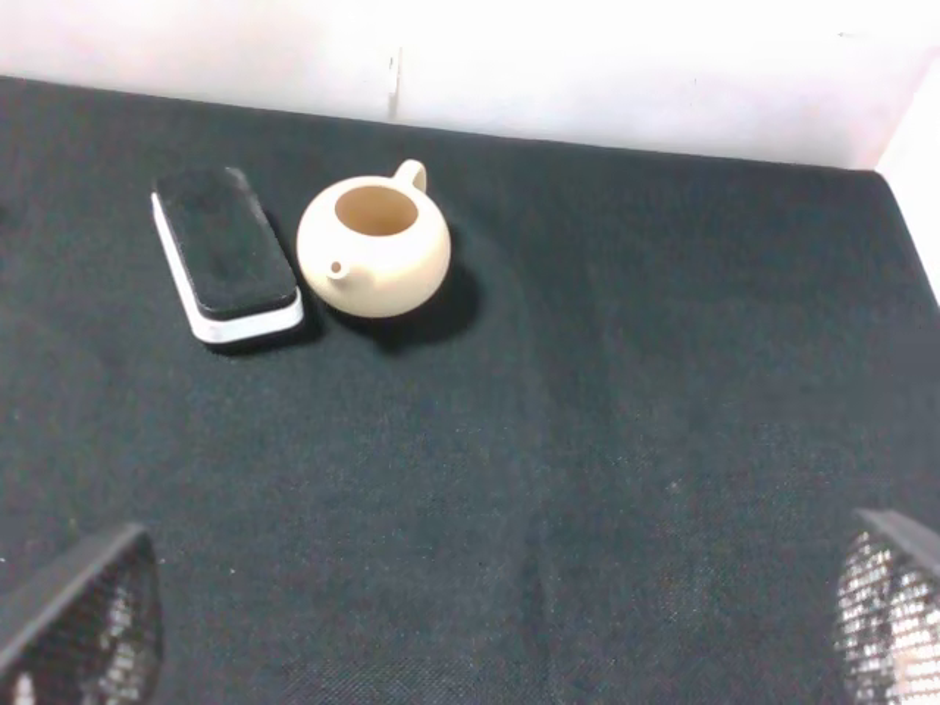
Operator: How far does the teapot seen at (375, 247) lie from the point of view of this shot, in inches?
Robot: About 18.3 inches.
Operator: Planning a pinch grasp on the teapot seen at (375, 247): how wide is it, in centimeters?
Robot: About 8.5 centimeters.
